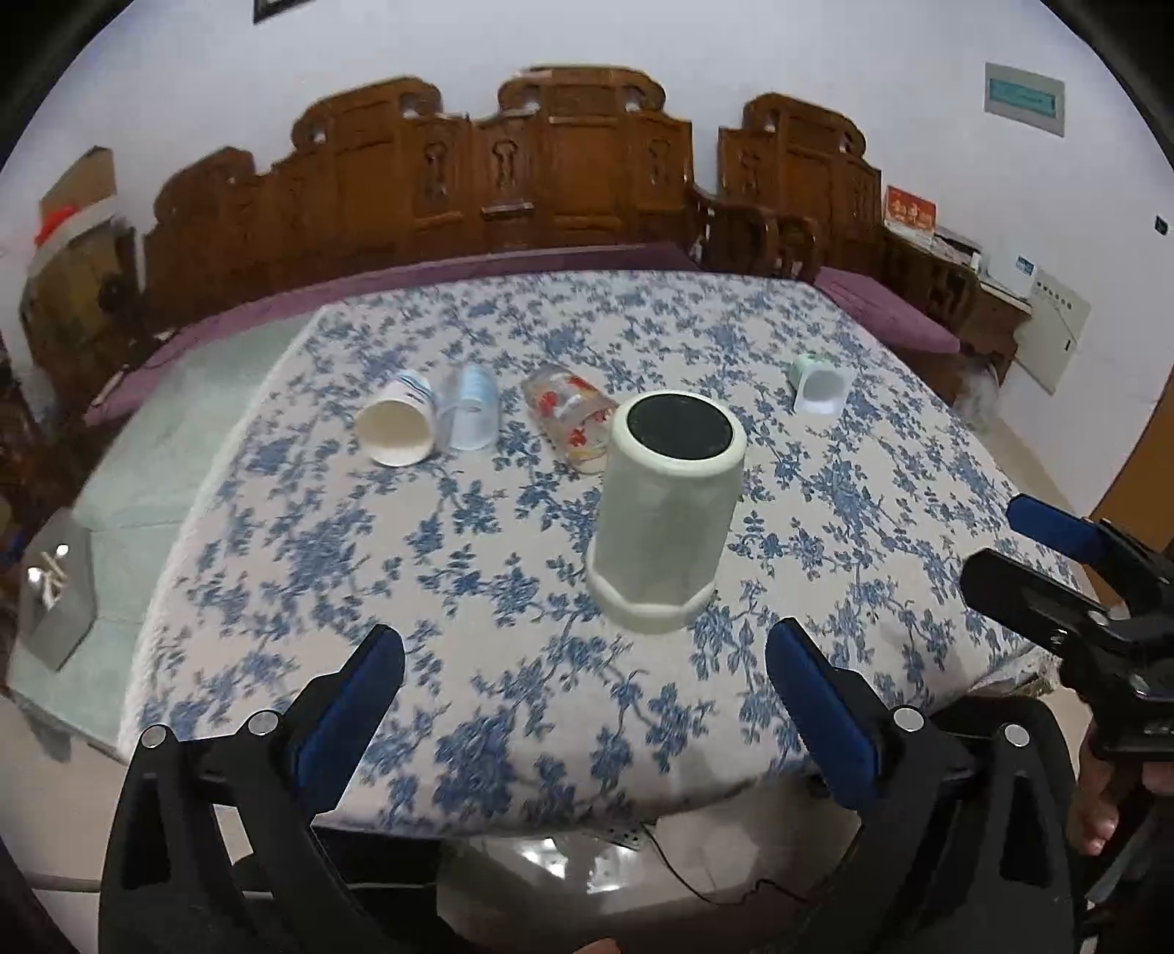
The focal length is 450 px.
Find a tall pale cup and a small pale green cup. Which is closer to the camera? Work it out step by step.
Tall pale cup: at (665, 514), depth ~ 21.4 cm
Small pale green cup: at (819, 386), depth ~ 44.0 cm
Depths: 21.4 < 44.0
Closer to the camera: tall pale cup
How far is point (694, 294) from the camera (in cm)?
70.1
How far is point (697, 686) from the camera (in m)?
0.257
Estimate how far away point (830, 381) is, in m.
0.435
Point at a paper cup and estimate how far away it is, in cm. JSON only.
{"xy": [397, 430], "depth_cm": 37.2}
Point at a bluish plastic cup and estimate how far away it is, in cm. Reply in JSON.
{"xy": [470, 412], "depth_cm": 37.8}
